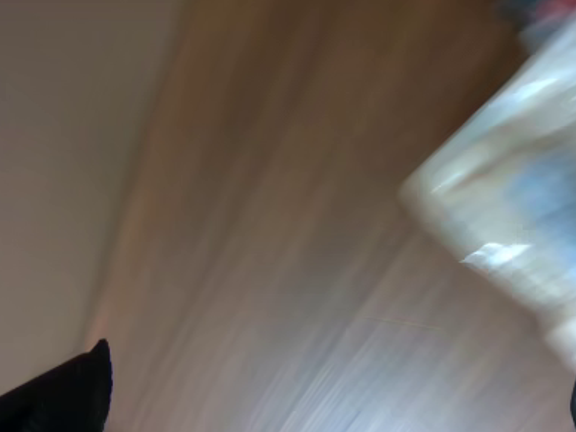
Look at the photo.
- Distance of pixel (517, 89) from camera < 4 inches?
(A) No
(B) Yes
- (A)
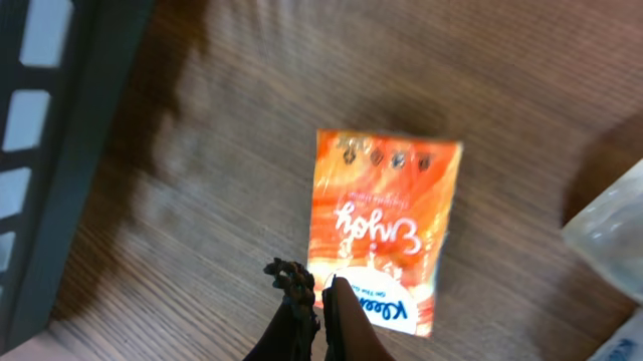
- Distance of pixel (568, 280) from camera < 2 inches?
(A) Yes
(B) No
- (B)
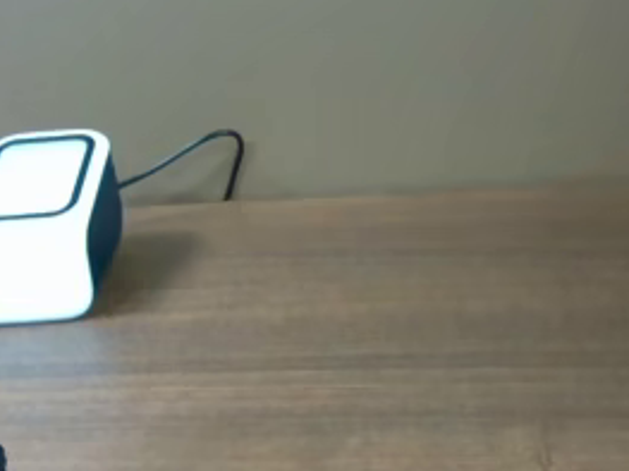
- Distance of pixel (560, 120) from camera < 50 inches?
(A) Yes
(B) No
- (A)
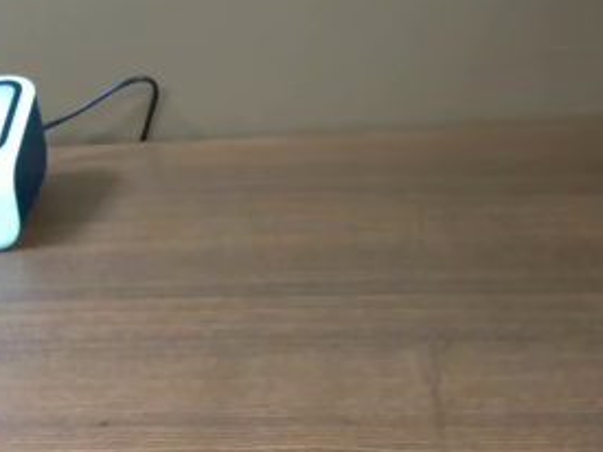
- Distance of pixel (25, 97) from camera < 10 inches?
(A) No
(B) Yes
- (A)
